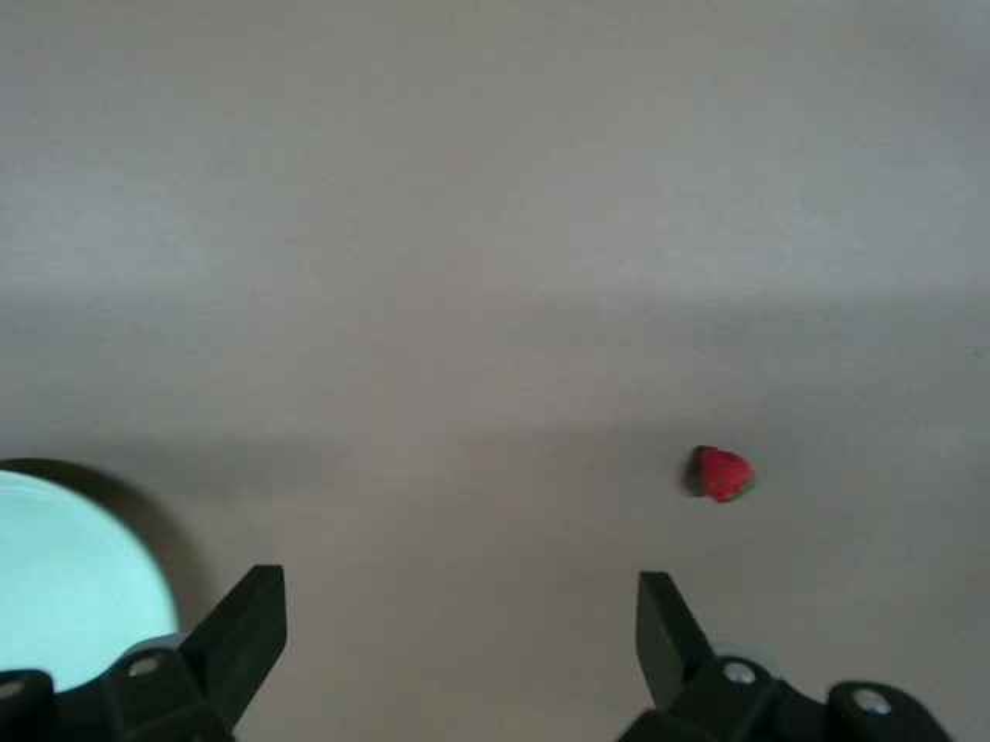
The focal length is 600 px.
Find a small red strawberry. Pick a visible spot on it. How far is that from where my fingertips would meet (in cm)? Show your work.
Where the fingertips would meet: pixel (462, 604), depth ≈ 16.4 cm
Small red strawberry: pixel (727, 478), depth ≈ 36.7 cm
Ahead = object depth - fingertip depth = 36.7 - 16.4 = 20.3 cm
Right of the fingertips ≈ 15.0 cm
Down from the fingertips ≈ 0.0 cm
Total distance = √(ahead² + right² + down²) = √(20.3² + 15.0² + 0.0²) = 25.2 cm
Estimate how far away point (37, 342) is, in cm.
33.2
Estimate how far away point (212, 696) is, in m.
0.11
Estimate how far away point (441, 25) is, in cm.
33.3
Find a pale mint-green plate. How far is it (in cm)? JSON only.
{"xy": [84, 591], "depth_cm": 34.9}
